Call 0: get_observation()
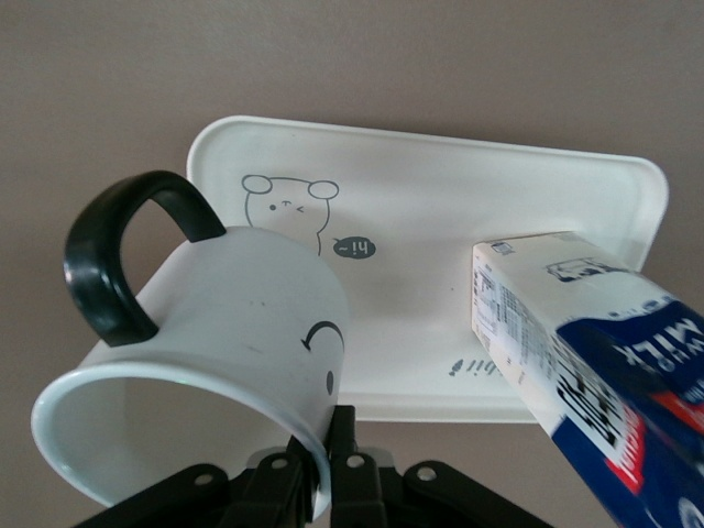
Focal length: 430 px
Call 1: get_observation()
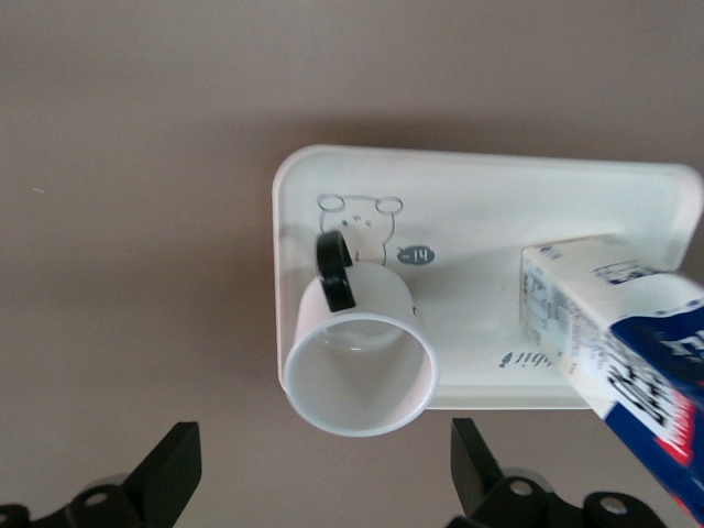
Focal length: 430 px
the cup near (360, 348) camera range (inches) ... 14.0
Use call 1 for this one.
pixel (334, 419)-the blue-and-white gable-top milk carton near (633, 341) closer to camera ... blue-and-white gable-top milk carton near (633, 341)
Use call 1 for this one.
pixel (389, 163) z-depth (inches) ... 11.4
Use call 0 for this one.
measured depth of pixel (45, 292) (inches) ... 11.3
